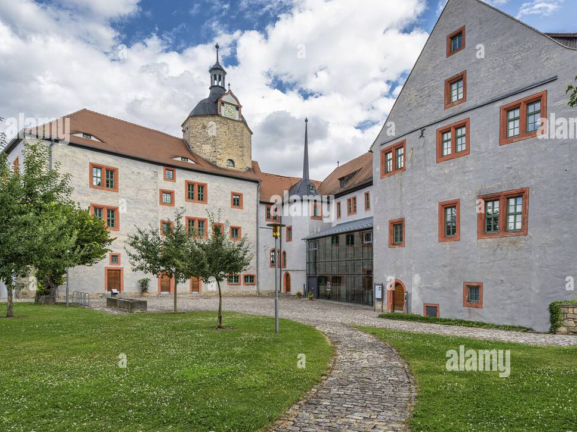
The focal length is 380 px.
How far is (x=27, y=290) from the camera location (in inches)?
1200

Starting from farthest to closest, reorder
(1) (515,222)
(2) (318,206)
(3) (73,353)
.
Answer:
(2) (318,206) > (1) (515,222) > (3) (73,353)

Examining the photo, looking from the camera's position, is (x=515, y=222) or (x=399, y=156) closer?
(x=515, y=222)

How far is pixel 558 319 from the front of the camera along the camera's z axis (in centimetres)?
1489

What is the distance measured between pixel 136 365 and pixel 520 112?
19.3m

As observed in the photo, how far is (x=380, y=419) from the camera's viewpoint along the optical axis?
18.9ft

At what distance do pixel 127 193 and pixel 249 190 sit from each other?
14130 mm

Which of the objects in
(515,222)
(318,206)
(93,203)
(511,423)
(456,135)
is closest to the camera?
(511,423)

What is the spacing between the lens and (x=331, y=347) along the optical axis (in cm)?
1200

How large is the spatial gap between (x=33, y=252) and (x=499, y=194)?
1970 centimetres

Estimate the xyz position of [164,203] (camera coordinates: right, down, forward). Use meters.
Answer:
(-12.69, -1.20, 39.74)

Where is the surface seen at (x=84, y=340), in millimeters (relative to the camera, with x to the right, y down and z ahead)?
(-6559, 4020, 12288)

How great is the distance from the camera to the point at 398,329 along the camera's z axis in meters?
16.0

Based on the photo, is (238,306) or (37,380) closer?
(37,380)

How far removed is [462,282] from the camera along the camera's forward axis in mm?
19746

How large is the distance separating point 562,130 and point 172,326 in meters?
18.6

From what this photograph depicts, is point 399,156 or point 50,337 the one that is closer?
point 50,337

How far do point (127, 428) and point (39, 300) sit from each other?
25289 millimetres

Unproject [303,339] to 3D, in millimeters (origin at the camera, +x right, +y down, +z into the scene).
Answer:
(522, 4318, 13001)

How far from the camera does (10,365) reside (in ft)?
28.8

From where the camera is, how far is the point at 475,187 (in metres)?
19.6

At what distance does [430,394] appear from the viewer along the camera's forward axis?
6731 millimetres

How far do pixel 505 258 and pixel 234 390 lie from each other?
15849mm
